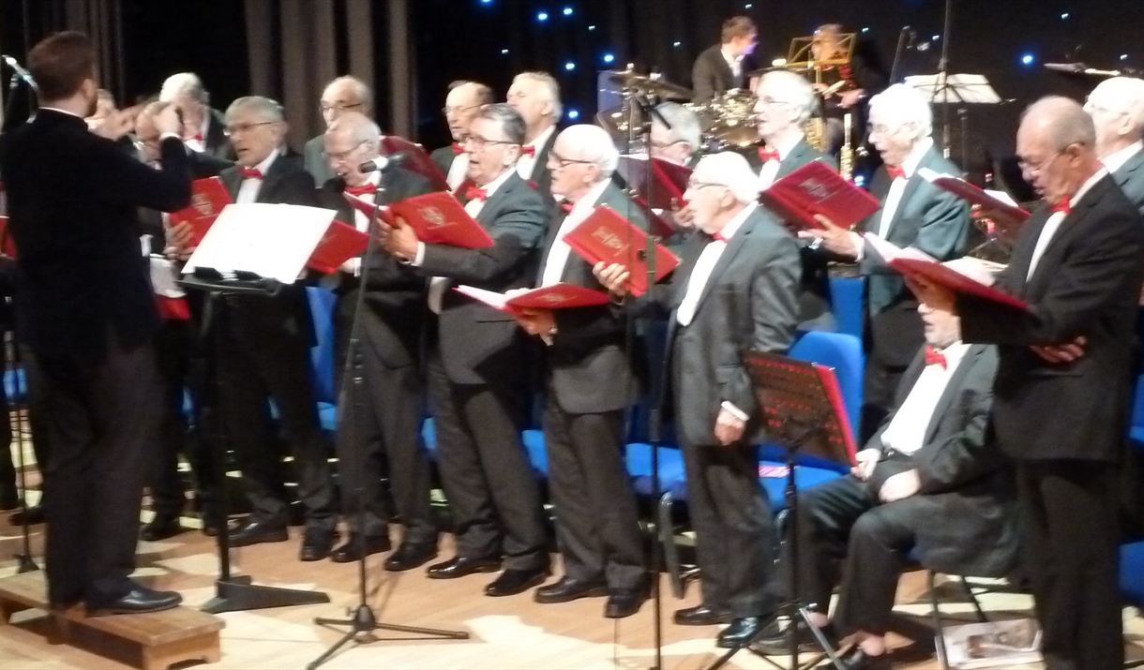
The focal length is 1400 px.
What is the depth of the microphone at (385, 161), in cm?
407.8
